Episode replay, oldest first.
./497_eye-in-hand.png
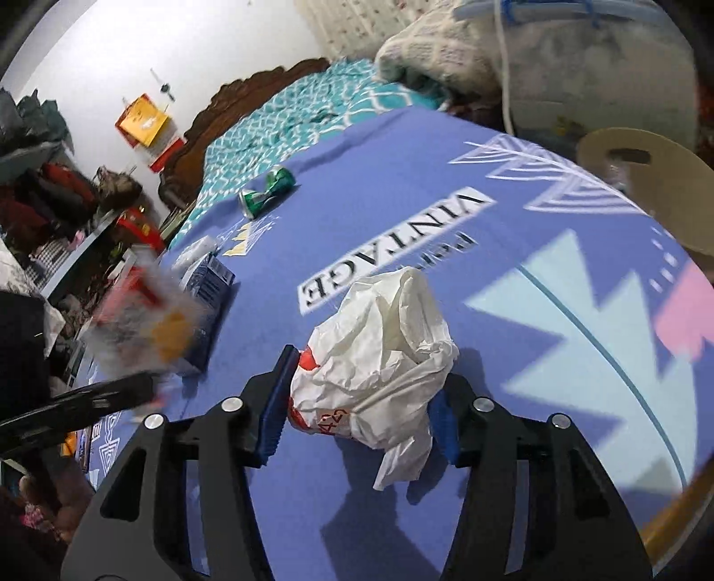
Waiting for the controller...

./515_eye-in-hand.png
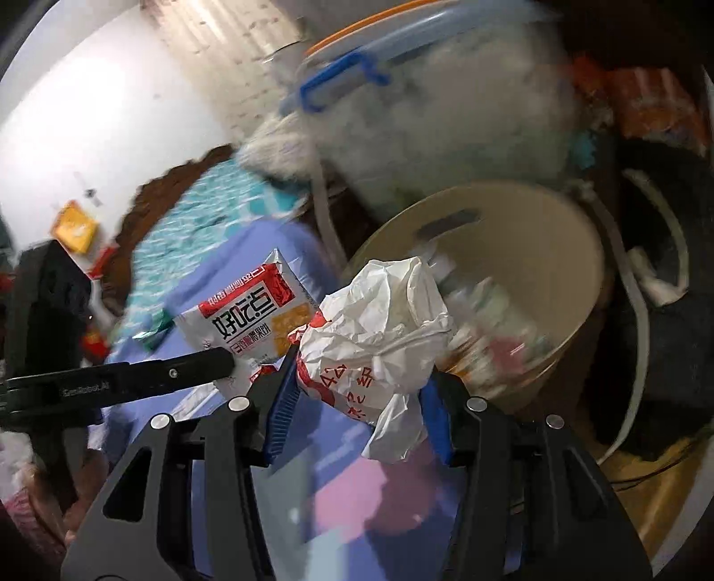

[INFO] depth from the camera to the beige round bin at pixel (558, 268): 189 millimeters
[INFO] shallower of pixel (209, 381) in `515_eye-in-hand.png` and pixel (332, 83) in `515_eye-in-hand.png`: pixel (209, 381) in `515_eye-in-hand.png`
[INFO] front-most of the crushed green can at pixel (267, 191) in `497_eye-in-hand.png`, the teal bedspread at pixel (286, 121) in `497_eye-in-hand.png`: the crushed green can
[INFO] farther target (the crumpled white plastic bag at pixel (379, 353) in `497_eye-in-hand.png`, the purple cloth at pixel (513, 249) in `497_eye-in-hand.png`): the purple cloth
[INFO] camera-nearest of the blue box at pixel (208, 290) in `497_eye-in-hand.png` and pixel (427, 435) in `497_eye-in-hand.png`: pixel (427, 435) in `497_eye-in-hand.png`
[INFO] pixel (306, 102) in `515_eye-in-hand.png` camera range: 323 millimeters
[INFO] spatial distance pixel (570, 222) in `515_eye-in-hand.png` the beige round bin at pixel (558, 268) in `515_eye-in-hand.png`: 44 millimeters
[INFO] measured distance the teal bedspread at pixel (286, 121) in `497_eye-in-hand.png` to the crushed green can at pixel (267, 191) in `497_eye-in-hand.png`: 1108 millimeters
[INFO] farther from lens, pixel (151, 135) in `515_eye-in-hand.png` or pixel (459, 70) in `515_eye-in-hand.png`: pixel (151, 135) in `515_eye-in-hand.png`
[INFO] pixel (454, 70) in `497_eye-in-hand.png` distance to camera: 401 millimeters
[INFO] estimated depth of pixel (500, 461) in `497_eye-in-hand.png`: 52 millimeters
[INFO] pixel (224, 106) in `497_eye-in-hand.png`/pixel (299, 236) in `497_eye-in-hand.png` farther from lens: pixel (224, 106) in `497_eye-in-hand.png`
